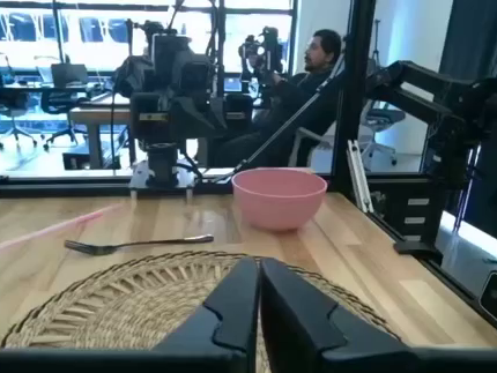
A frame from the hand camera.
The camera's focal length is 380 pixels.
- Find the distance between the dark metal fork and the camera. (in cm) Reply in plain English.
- 52.1 centimeters.
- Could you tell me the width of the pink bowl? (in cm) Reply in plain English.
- It's about 13.3 centimeters across.
